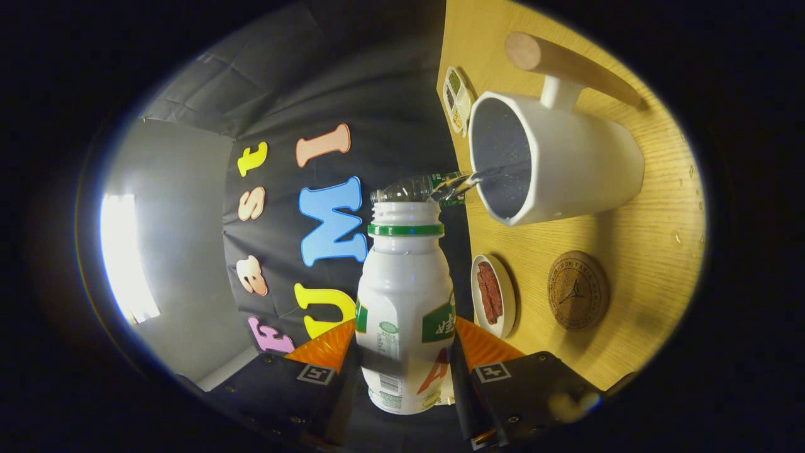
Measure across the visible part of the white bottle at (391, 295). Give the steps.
Real size ~ 5.1 cm
Edge pixels: (357, 295), (454, 295)
Size in pixels = 454 - 357 = 97 px
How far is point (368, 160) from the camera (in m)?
0.72
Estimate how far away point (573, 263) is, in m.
0.15
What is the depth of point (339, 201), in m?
0.74
